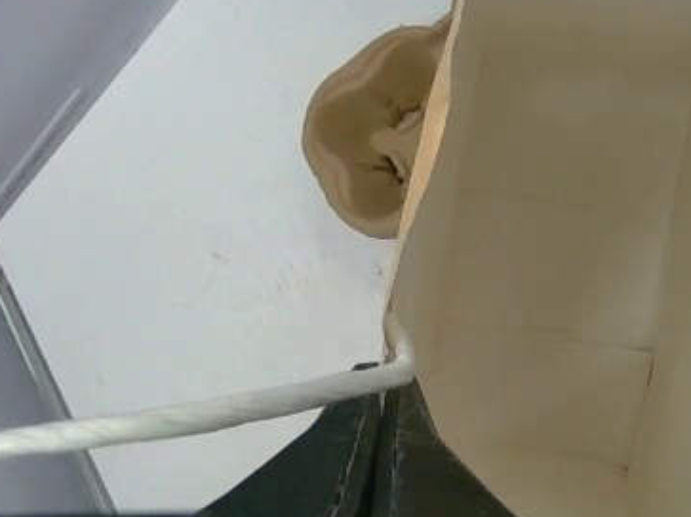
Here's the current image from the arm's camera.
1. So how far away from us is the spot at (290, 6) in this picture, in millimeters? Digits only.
536
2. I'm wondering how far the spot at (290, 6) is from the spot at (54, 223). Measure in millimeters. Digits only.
274
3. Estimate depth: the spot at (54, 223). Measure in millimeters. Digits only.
647
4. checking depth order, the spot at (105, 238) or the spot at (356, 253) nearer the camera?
spot at (356, 253)
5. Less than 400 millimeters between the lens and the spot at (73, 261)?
No
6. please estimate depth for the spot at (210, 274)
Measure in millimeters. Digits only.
548
